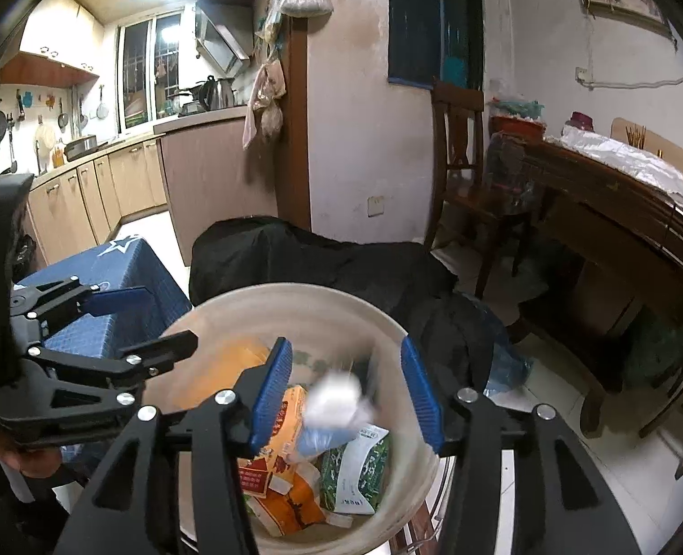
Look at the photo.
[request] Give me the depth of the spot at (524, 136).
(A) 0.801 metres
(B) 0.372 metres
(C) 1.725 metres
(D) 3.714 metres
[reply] B
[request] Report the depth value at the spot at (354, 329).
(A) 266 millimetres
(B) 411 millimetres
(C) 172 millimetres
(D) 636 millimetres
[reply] A
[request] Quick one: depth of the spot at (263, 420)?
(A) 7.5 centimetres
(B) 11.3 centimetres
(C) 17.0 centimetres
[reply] A
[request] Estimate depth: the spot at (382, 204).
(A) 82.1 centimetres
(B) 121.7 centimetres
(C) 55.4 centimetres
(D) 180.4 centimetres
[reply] B
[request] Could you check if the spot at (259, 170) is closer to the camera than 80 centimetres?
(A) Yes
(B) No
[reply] B
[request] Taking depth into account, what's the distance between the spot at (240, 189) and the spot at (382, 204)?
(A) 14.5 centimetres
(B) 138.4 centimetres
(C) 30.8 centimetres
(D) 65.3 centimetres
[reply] D
